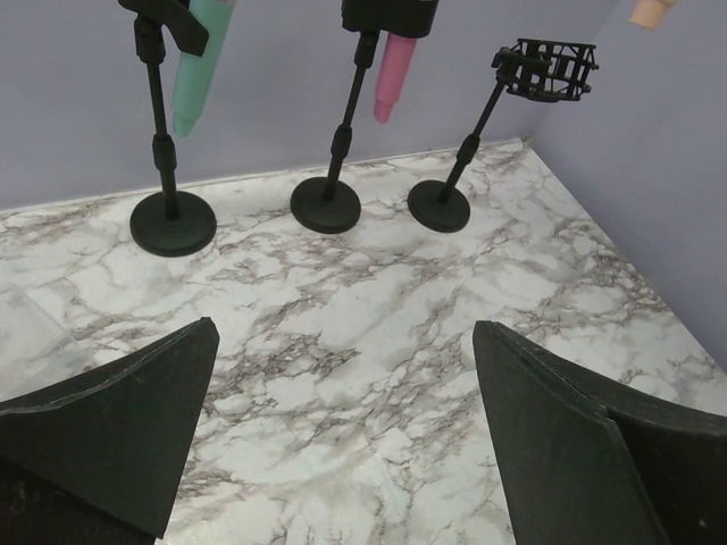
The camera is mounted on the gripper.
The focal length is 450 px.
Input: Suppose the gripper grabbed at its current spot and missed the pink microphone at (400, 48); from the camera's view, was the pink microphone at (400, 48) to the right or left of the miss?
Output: Right.
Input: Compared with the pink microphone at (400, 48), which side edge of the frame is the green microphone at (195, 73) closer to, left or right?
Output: Left.
